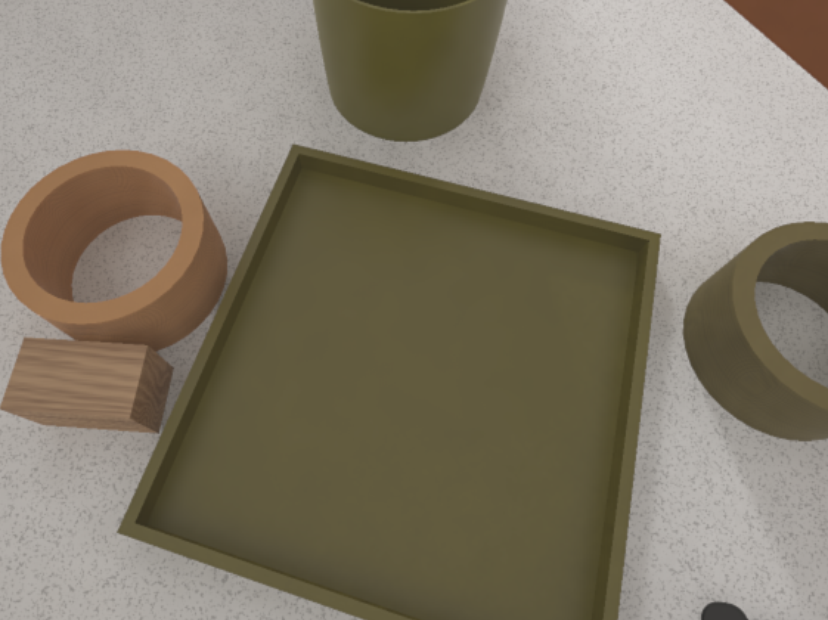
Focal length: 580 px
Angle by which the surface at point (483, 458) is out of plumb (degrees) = 90
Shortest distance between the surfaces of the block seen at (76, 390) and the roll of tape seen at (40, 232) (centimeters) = 0.4
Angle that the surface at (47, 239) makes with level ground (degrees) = 90
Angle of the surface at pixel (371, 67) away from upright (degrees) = 1
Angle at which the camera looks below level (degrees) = 68
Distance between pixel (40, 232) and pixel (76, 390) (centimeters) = 8.8
